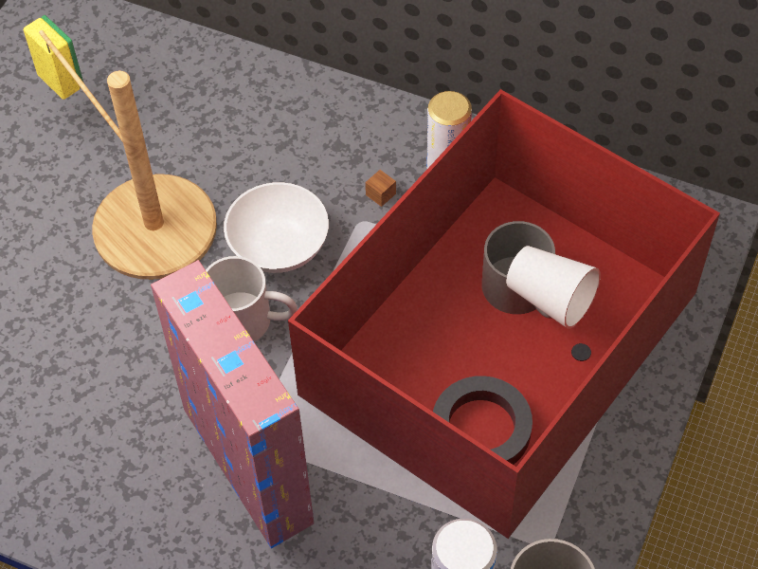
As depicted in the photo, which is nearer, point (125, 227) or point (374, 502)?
point (374, 502)

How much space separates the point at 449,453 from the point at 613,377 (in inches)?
8.54

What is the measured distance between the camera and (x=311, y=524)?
5.547 feet

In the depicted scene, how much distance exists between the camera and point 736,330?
2.646m

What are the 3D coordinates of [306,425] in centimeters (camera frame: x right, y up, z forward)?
(-8.4, -16.3, 175.9)

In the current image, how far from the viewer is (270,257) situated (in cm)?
188.1

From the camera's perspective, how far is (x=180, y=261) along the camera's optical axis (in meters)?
1.868

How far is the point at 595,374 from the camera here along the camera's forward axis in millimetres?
1599

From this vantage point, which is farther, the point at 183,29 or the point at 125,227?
the point at 183,29

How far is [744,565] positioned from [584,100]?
0.836 metres

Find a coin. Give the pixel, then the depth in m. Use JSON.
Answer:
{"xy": [581, 352], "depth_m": 1.799}

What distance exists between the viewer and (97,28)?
6.865 ft

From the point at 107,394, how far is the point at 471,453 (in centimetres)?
46.8

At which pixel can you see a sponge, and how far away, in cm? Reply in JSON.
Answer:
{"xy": [50, 61], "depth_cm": 182.8}

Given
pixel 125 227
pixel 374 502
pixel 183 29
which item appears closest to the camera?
pixel 374 502

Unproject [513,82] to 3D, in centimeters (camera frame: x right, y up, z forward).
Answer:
(18.5, 27.9, 209.9)

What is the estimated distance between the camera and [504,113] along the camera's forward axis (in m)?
1.825

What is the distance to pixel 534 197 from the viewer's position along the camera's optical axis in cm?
191.5

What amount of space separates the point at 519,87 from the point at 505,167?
233mm
